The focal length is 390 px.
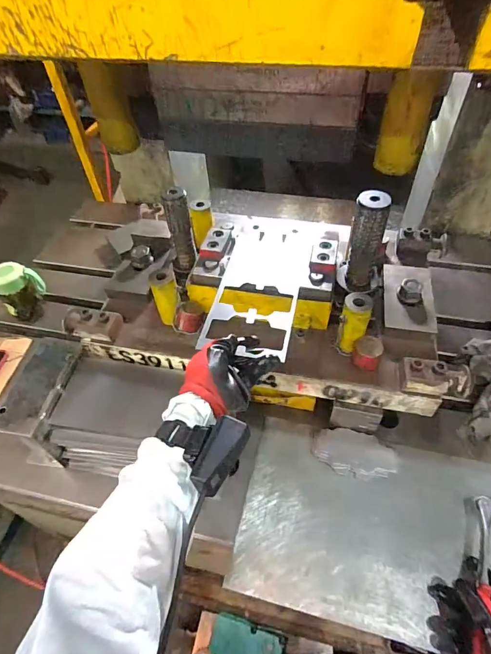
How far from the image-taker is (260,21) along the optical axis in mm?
162

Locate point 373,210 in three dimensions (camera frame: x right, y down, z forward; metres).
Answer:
(0.176, -0.160, 0.529)

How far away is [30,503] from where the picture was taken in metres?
0.70

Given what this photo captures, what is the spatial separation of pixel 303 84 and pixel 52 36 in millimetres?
260

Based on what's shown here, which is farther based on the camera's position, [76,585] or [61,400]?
[61,400]

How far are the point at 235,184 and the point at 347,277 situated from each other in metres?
1.57

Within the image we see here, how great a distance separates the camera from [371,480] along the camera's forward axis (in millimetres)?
599

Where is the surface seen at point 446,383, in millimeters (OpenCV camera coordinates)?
(279, 79, 535)

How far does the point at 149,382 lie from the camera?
2.217 ft

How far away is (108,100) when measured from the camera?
0.39 meters

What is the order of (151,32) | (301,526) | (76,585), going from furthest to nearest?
(301,526), (76,585), (151,32)

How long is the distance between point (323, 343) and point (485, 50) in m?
0.49

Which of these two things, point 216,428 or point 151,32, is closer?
point 151,32

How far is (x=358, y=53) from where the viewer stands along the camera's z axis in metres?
0.16

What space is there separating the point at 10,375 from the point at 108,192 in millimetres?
787

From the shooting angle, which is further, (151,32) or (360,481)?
(360,481)

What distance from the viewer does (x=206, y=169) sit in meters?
1.29

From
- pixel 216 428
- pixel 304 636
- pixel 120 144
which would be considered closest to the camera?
pixel 216 428

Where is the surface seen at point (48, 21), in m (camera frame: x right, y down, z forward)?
(-0.093, -0.144, 0.183)

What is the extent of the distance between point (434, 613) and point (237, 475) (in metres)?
0.32

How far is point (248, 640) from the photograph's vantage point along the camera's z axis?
1066 mm

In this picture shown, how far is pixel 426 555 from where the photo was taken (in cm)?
53.8

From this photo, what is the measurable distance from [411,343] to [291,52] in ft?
1.73
